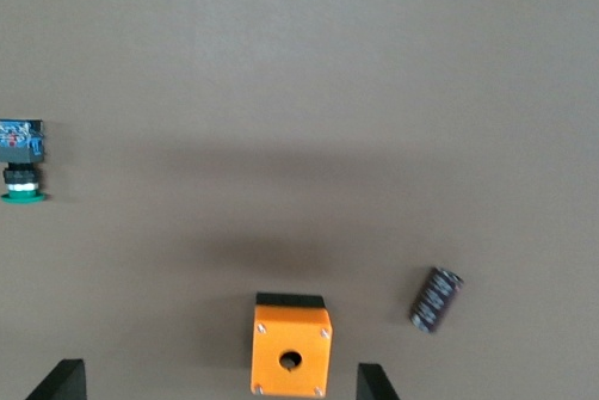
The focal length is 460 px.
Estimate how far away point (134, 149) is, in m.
0.448
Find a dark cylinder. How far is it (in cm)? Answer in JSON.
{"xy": [442, 284], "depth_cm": 46.0}
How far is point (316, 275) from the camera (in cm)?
48.0
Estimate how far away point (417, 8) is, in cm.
40.9
